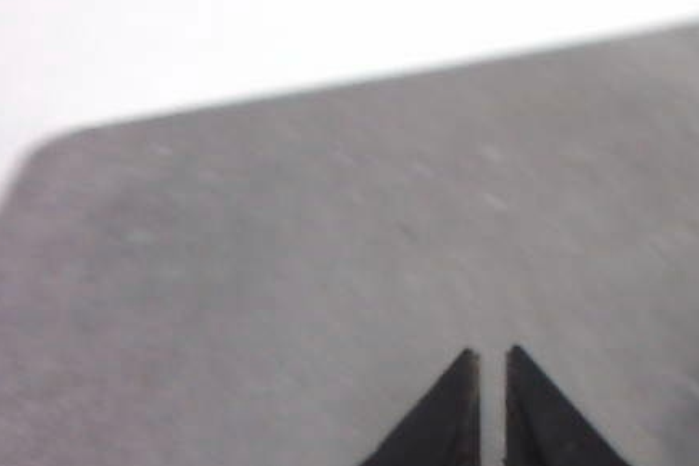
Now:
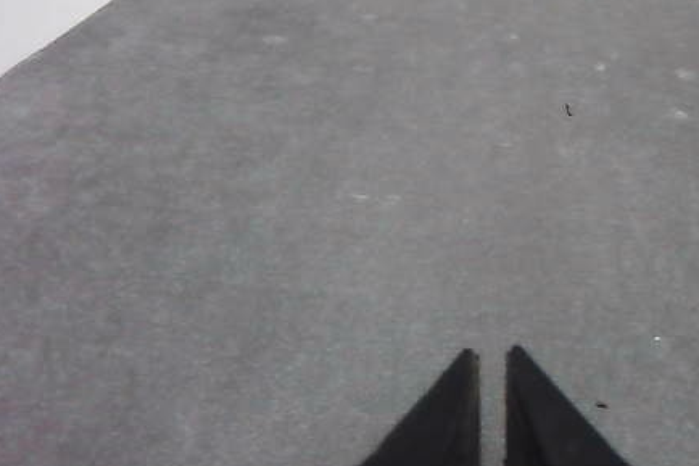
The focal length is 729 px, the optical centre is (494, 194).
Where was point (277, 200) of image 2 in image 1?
[191, 409]
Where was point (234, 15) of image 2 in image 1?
[96, 219]
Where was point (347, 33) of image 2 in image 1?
[201, 205]
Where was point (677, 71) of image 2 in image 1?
[485, 153]
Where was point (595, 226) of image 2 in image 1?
[442, 342]
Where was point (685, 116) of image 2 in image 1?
[497, 202]
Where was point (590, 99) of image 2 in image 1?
[420, 209]
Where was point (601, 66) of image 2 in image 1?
[424, 169]
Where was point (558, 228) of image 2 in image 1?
[415, 354]
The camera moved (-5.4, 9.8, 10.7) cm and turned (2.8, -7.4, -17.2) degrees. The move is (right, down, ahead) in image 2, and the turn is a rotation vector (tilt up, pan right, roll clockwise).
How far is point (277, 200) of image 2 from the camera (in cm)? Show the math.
Match in image 1: (191, 409)
Lens distortion: small
With the camera's turn undone = (191, 409) rotated by (-2.8, 7.4, 17.2) degrees = (240, 354)
Parallax in y = 354 - 200 = 154 px
Pixels from centre = 354 - 194 = 160 px
Depth = (focal length · move down - pixels from centre · move ahead) / parallax = (729 · 9.8 - 160 · 10.7) / 154 = (7144.2 - 1712) / 154 = 5432.2 / 154 = 35.3 cm
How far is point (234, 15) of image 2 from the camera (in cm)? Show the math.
Match in image 1: (96, 219)
Lens distortion: small
With the camera's turn undone = (96, 219) rotated by (-2.8, 7.4, 17.2) degrees = (214, 153)
Parallax in y = 153 - 15 = 138 px
Pixels from centre = 153 - 194 = -41 px
Depth = (focal length · move down - pixels from centre · move ahead) / parallax = (729 · 9.8 - (-41) · 10.7) / 138 = (7144.2 - (-438.7)) / 138 = 7582.9 / 138 = 54.9 cm
